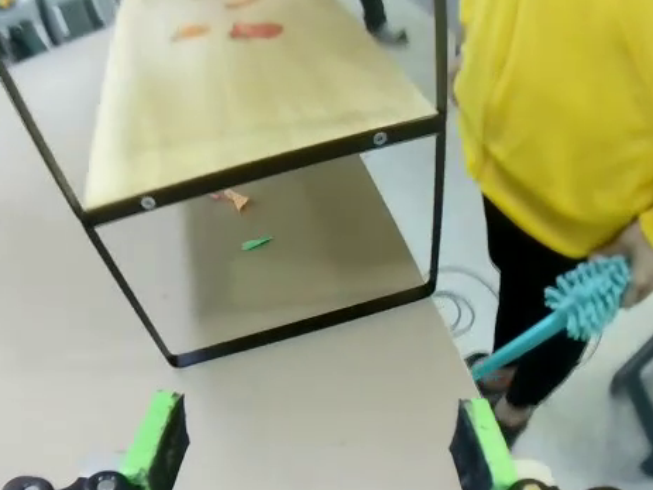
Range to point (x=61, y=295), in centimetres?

46.7

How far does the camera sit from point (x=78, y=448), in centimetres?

33.9

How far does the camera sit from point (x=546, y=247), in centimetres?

59.3

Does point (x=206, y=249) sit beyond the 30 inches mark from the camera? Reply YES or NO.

NO

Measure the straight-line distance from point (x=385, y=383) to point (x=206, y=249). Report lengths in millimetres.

212

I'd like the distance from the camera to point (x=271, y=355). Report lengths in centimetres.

36.1

